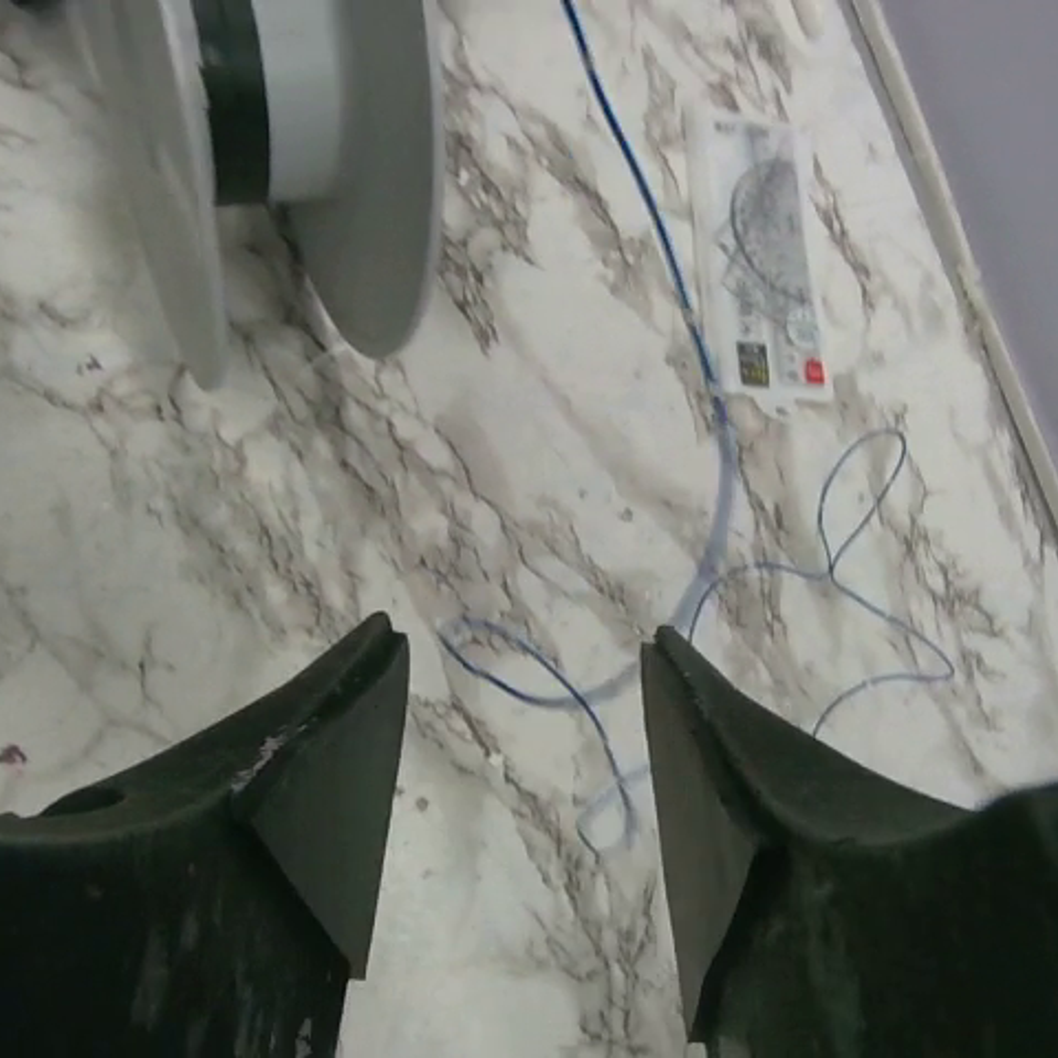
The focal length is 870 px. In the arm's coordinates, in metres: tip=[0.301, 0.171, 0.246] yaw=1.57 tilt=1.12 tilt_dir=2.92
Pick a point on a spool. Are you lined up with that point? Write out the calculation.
Spool: pixel (294, 104)
Spot straight below the gripper: (319, 691)
Gap right in the picture ≈ -0.034 m
Gap up in the picture ≈ 0.173 m
Picture right, in the arm's axes = (cos(yaw), sin(yaw)) = (cos(1.57), sin(1.57)) = (0.001, 1.000)
Picture up, in the arm's axes = (-sin(yaw), cos(yaw)) = (-1.000, 0.001)
Move = gap right × picture right + gap up × picture up = -0.034 × (0.001, 1.000) + 0.173 × (-1.000, 0.001) = (-0.173, -0.034) m
Goal = tip + move = (0.301, 0.171) + (-0.173, -0.034) = (0.128, 0.137) m
Length of the move = √((-0.173)² + (-0.034)²) = 0.176 m
Lined up (within 0.02 m)? 0.176 ≥ 0.02, so no
